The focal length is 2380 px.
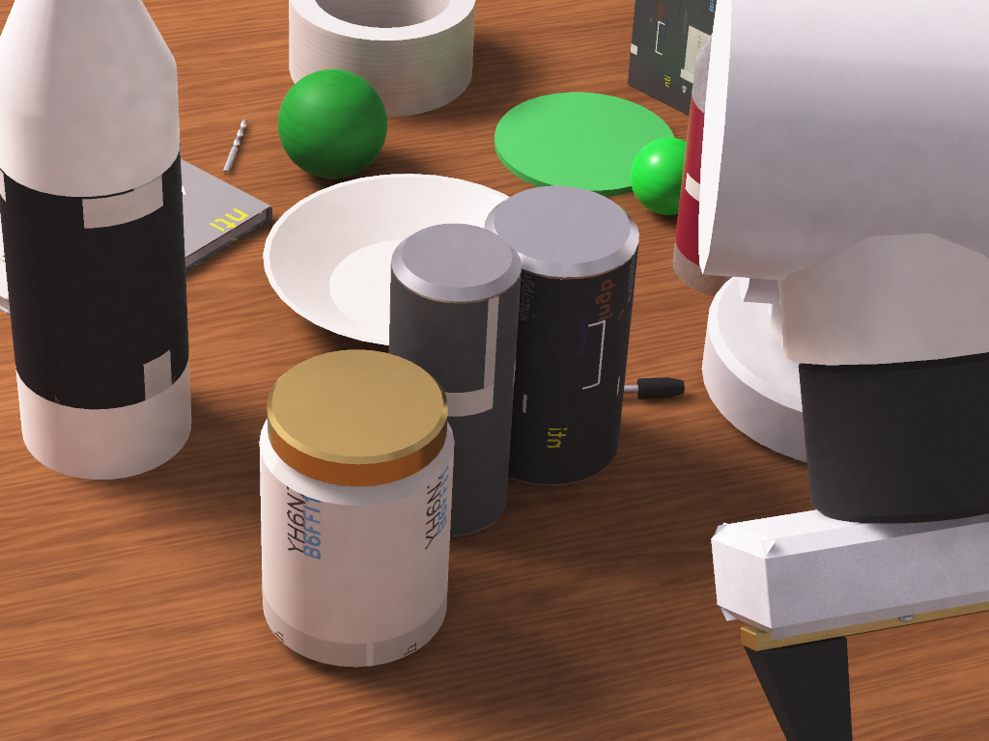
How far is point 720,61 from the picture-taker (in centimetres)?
73.0

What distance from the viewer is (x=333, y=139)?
47.54 inches

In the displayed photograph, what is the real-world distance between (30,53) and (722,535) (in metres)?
0.358

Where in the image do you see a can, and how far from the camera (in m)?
(464, 350), 0.961 m

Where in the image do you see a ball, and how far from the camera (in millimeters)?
[332, 123], 1206 millimeters

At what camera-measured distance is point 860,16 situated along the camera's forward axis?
69.9cm

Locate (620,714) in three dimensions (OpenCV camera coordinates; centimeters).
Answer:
(5.0, 13.8, 95.1)

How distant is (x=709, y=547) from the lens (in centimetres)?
103.2

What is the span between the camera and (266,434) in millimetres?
930

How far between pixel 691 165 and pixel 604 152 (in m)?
0.127

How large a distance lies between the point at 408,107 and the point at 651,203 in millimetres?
160

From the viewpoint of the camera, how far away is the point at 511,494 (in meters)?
1.053

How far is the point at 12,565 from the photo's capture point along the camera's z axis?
1003 millimetres

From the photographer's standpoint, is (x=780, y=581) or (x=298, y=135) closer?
(x=780, y=581)

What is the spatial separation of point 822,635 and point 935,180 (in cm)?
14.8

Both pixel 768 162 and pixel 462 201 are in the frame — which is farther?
pixel 462 201

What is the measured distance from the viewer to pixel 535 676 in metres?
0.965

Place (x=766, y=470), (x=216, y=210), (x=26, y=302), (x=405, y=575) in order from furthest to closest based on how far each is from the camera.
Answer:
(x=216, y=210) > (x=766, y=470) > (x=26, y=302) > (x=405, y=575)

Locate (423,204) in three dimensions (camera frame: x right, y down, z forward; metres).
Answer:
(-0.036, -0.084, 1.205)
